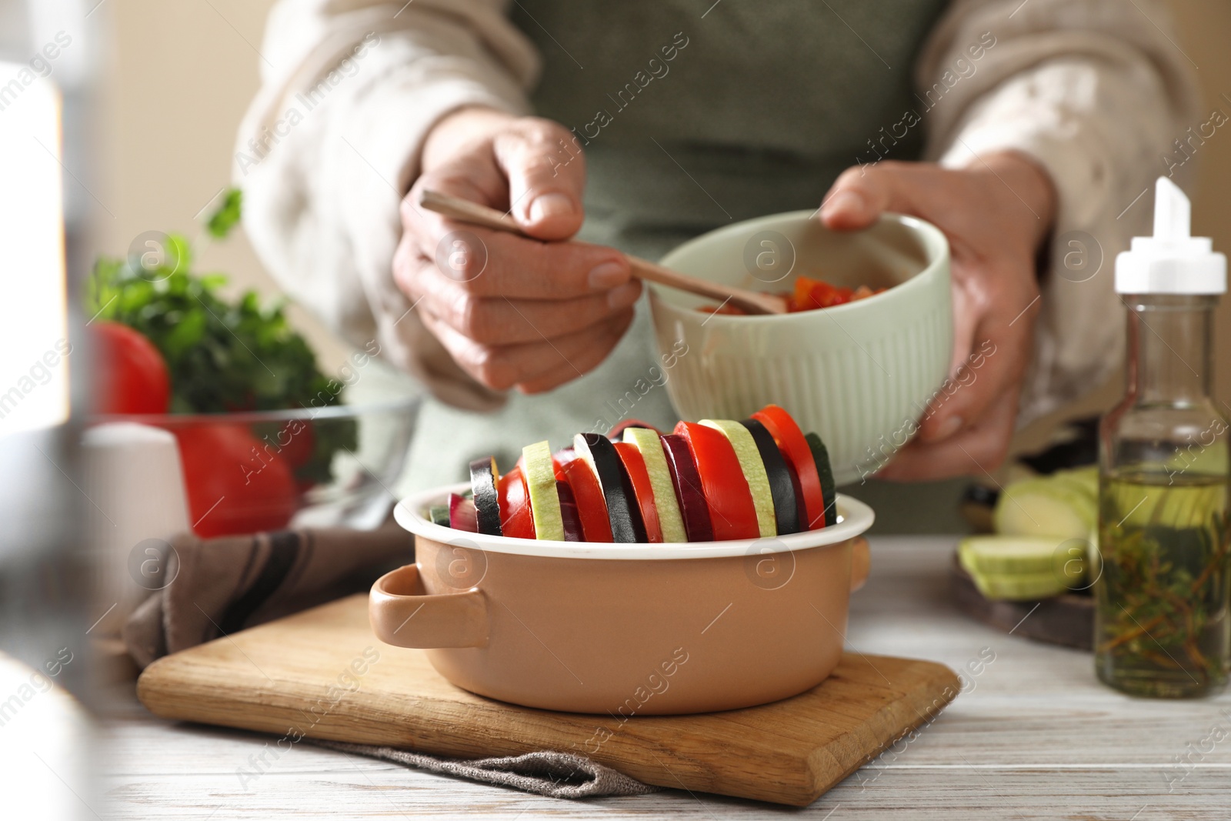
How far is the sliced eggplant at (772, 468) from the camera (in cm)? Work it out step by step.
Edges: (756, 419), (793, 533)
Real size ≈ 4.7 cm
Size in the image = √((793 - 756)² + (533 - 419)²) = 120 px
Focal length ≈ 2540 px
Distance = focal length · real size / size in the image = 2540 · 4.7 / 120 = 99.5 cm
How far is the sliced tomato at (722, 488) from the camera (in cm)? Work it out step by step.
Edges: (697, 423), (739, 539)
Real size ≈ 4.8 cm
Size in the image = √((739 - 697)² + (539 - 423)²) = 123 px
Distance = focal length · real size / size in the image = 2540 · 4.8 / 123 = 99.1 cm
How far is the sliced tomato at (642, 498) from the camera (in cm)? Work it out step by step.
Edges: (625, 442), (661, 542)
Real size ≈ 4.1 cm
Size in the image = √((661 - 625)² + (542 - 442)²) = 106 px
Distance = focal length · real size / size in the image = 2540 · 4.1 / 106 = 98.2 cm
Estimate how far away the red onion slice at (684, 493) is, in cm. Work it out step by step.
Edges: (674, 434), (702, 541)
Real size ≈ 4.3 cm
Size in the image = √((702 - 674)² + (541 - 434)²) = 111 px
Distance = focal length · real size / size in the image = 2540 · 4.3 / 111 = 98.4 cm
